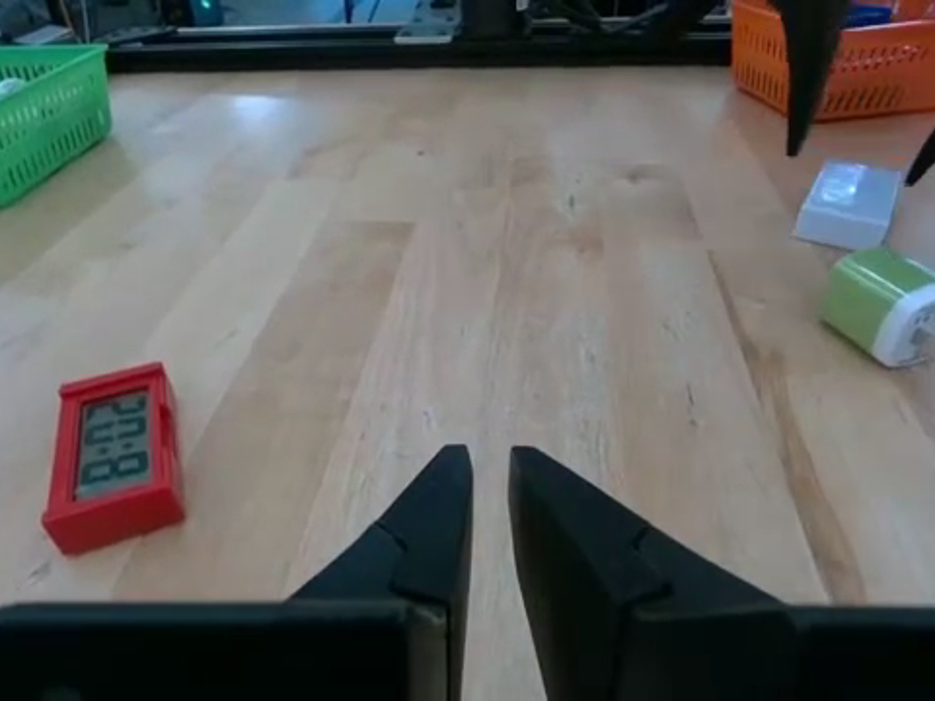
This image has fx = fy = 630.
Will the fingertips stop short of the green charger if the gripper is pushed forward 5.2 inches?
No
Advancing 20 inches: do the gripper fingertips stop short of the block at (846,201)?
No
The green charger is the goal: which vertical direction on screen gets the block at (846,201) there?
down
State which side of the image the block at (846,201) should be moved toward to align with the gripper.
left
Say the green charger slides left. Does it end up farther from the gripper?
No
